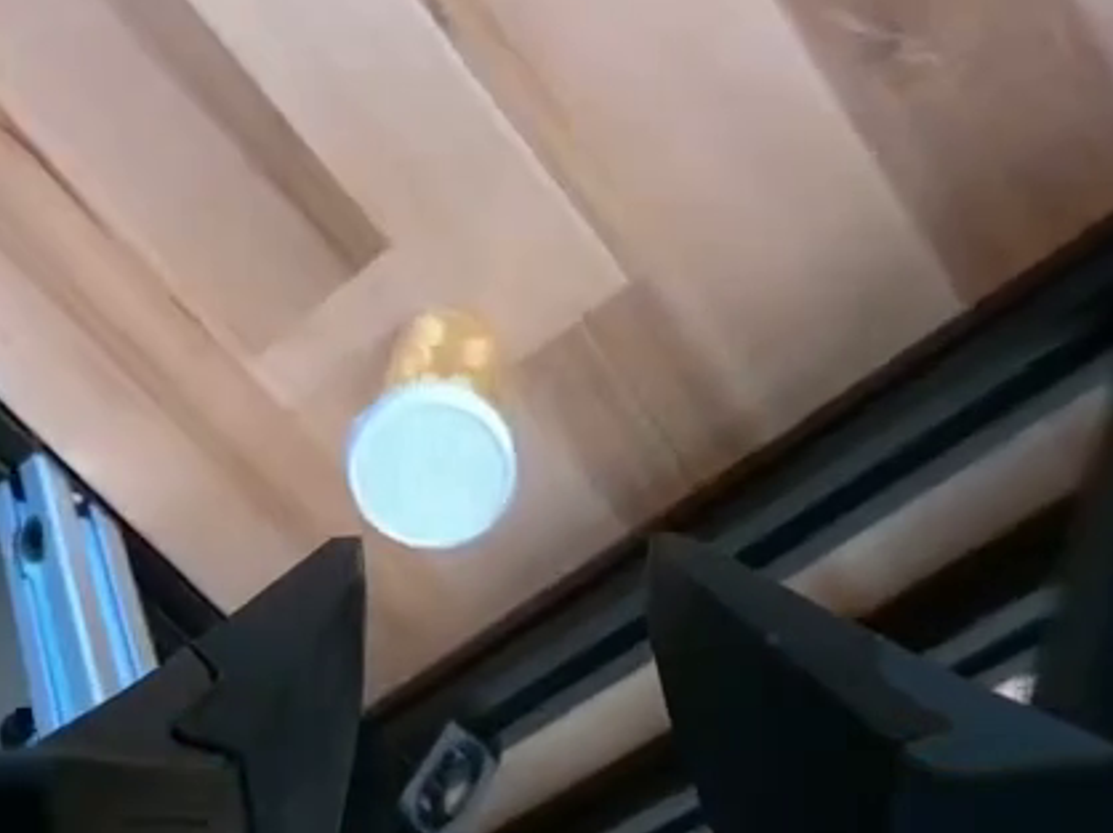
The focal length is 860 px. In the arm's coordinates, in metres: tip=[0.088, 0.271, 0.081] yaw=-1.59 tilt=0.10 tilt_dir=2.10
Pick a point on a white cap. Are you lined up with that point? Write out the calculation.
White cap: at (430, 461)
Going straight down, the gripper lands at: (522, 347)
Gap right in the picture ~ -0.015 m
Gap up in the picture ~ -0.001 m
Picture right, in the arm's axes = (cos(yaw), sin(yaw)) = (cos(-1.59), sin(-1.59)) = (-0.019, -1.000)
Picture up, in the arm's axes = (-sin(yaw), cos(yaw)) = (1.000, -0.019)
Move = gap right * picture right + gap up * picture up = -0.015 * (-0.019, -1.000) + (-0.001) * (1.000, -0.019) = (-0.001, 0.015) m
New position = tip + move = (0.088, 0.271) + (-0.001, 0.015) = (0.087, 0.286) m
Distance to move = sqrt((-0.001)**2 + 0.015**2) = 0.015 m
Lined up (within 0.02 m)? 0.015 < 0.02, so yes
